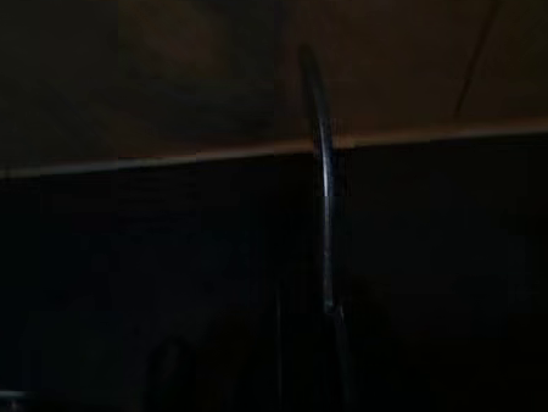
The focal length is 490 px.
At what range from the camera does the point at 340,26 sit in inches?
16.69

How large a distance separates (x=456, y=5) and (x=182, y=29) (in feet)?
0.755

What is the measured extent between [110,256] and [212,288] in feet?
0.538

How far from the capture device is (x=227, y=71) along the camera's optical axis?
0.486 metres

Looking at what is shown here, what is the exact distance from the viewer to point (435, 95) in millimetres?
580

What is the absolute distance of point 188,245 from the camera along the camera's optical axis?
2.322 feet

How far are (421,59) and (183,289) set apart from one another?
1.413 feet

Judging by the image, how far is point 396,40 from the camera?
1.492ft

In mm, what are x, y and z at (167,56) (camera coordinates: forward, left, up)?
(458, 99, 138)

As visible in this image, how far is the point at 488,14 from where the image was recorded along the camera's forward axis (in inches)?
16.72

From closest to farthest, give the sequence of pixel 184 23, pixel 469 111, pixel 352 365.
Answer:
1. pixel 352 365
2. pixel 184 23
3. pixel 469 111

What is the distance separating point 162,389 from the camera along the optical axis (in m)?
0.643

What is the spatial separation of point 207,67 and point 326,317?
1.403ft

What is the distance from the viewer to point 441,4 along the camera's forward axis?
40.7 cm

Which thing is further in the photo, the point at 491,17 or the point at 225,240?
the point at 225,240

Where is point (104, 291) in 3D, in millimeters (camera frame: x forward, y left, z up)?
(712, 246, -124)

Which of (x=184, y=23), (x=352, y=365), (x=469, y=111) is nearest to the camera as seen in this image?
(x=352, y=365)

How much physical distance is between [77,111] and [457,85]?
0.435 m

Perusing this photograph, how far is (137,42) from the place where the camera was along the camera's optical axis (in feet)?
1.430

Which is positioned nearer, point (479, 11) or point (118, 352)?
point (479, 11)

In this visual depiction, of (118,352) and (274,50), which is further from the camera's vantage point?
(118,352)

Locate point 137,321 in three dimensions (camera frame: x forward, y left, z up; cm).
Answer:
(69.3, 19.3, -16.2)

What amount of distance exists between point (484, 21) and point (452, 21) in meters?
0.029
